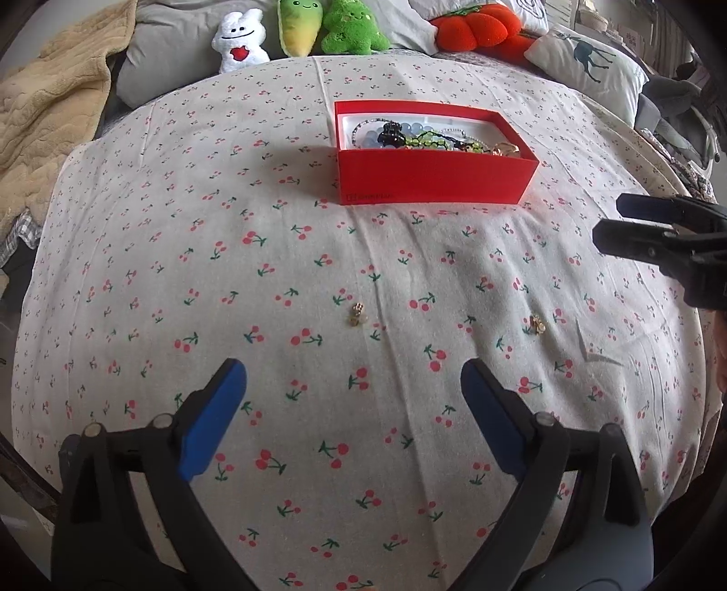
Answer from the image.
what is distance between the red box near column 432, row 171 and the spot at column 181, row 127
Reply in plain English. Best guess: 36.8 cm.
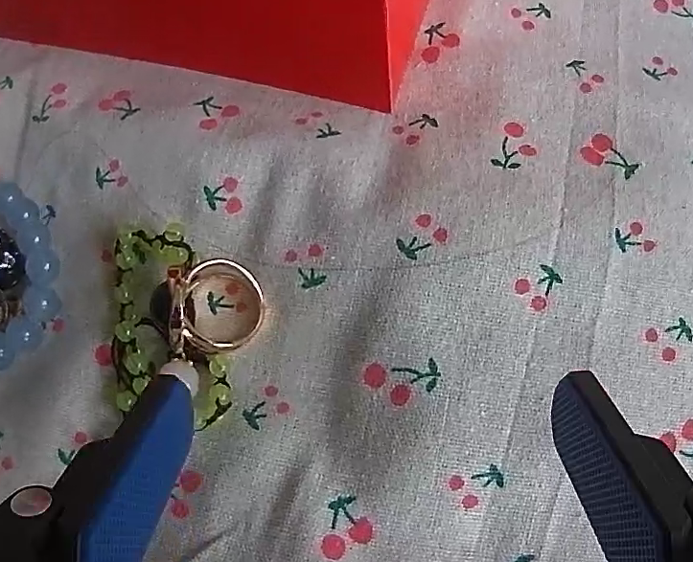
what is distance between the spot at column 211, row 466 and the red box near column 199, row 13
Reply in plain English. Best guess: 12.2 cm.
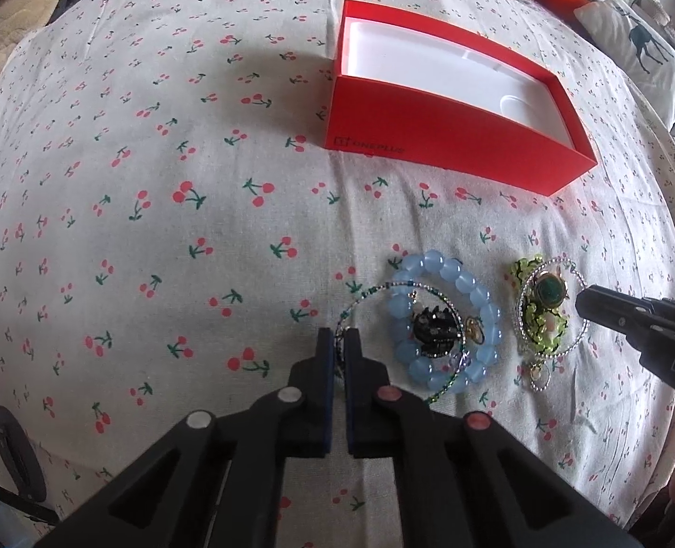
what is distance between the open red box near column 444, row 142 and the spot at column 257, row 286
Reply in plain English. Best guess: 12.1 cm.
